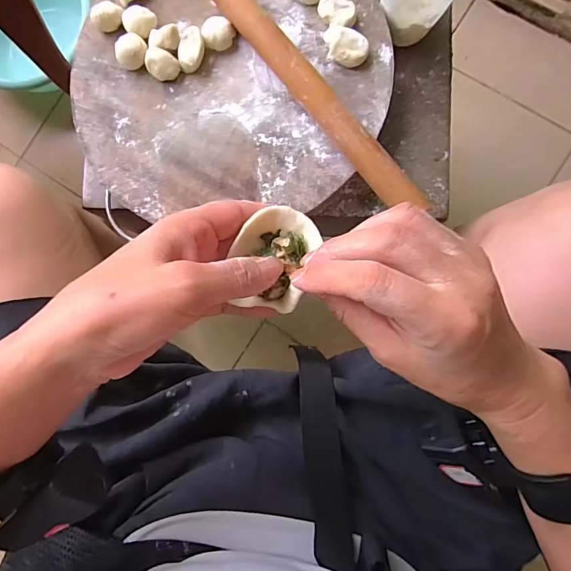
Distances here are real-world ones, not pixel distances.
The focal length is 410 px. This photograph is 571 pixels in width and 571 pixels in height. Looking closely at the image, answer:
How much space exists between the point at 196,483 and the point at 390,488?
15.9cm

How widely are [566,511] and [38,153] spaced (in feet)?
3.145

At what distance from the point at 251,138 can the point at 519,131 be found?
0.672 meters

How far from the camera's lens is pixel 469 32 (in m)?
0.813

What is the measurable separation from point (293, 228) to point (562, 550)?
254 millimetres

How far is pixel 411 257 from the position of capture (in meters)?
0.189

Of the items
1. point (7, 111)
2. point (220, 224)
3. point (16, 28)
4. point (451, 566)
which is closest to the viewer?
point (220, 224)

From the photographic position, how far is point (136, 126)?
349mm

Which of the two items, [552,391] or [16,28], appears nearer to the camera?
[552,391]

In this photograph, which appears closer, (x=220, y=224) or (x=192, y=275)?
(x=192, y=275)

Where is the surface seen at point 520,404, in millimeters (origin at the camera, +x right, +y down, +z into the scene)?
(117, 60, 224)

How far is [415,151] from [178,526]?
37.6cm

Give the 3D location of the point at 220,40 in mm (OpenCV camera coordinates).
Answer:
(-57, -212, 342)

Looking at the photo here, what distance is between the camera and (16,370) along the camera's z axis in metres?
0.162

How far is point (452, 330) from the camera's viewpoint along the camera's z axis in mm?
185

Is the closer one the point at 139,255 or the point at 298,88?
the point at 139,255

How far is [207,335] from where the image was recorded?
31.25 inches

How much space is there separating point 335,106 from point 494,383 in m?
0.232

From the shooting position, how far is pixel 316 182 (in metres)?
0.352

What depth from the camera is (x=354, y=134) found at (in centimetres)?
32.9

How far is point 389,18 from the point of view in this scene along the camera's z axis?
14.18 inches

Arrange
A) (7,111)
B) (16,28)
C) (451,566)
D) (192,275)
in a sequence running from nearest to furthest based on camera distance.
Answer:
(192,275)
(451,566)
(16,28)
(7,111)

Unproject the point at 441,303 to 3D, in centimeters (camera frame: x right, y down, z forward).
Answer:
(6.5, 0.7, 18.4)
